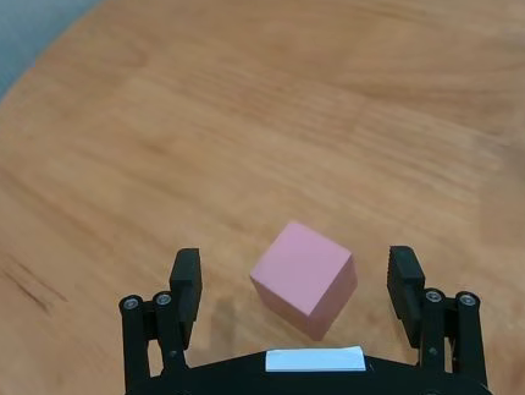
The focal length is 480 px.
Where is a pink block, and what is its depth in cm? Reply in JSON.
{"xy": [303, 278], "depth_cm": 18.4}
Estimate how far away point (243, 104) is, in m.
0.303
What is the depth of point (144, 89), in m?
0.334
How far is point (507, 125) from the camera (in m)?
0.249
